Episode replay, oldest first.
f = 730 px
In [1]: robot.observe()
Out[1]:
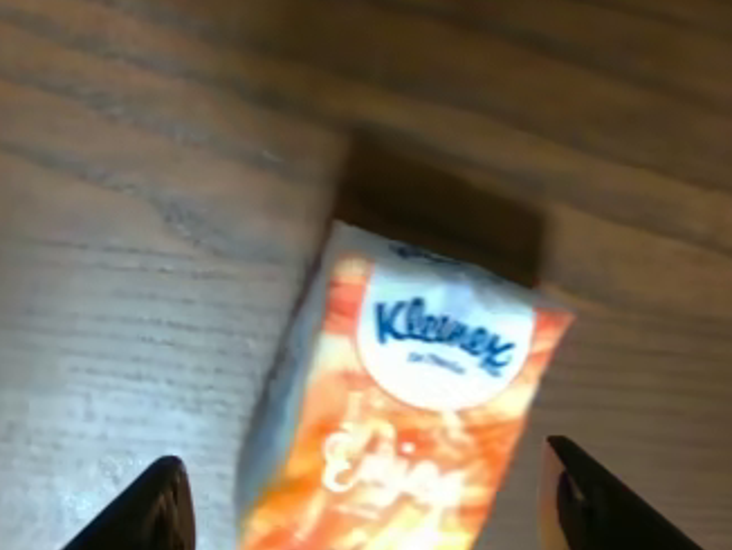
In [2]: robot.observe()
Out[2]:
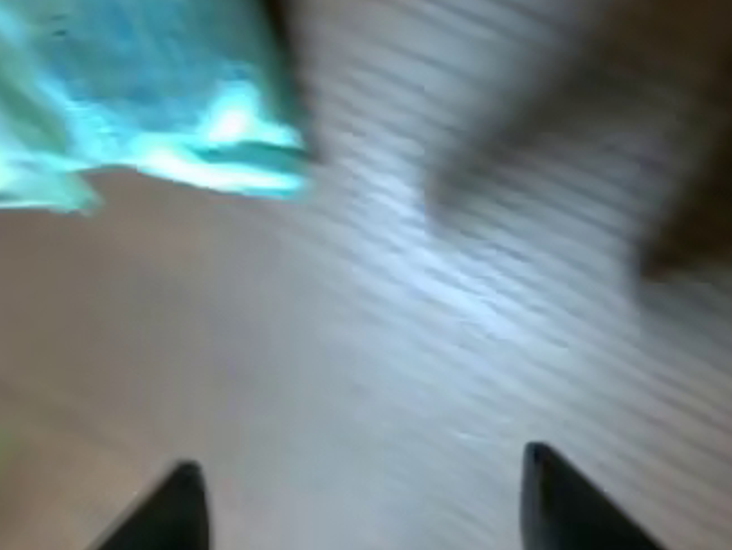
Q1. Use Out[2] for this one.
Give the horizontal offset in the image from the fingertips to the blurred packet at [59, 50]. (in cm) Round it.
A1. left by 3

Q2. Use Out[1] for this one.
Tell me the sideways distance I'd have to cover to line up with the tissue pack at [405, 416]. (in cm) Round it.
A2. right by 1

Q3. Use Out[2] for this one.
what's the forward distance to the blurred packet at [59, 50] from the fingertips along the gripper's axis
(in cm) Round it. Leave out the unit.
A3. 2

